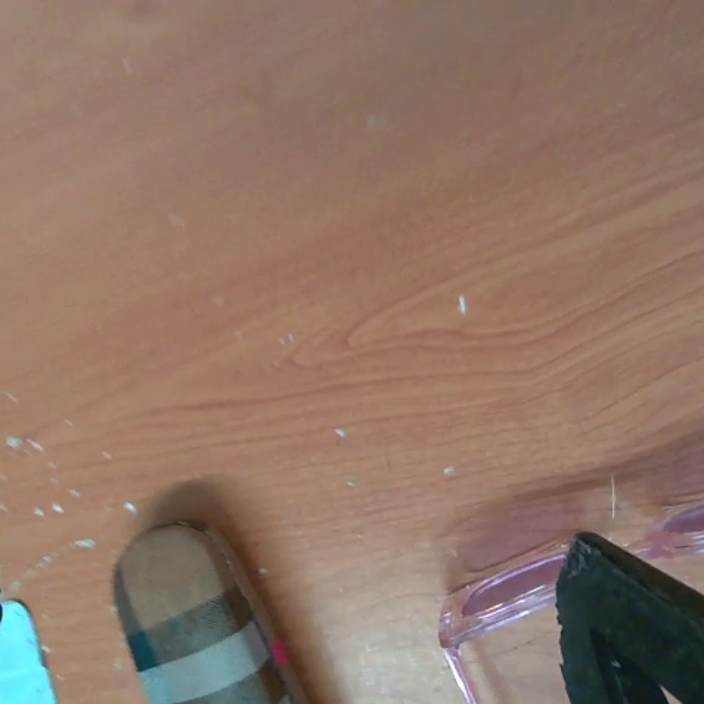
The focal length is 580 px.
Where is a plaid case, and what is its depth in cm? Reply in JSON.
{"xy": [204, 653], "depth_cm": 23.5}
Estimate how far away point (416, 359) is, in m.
0.244
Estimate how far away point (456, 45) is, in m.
0.237
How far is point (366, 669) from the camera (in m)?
0.251
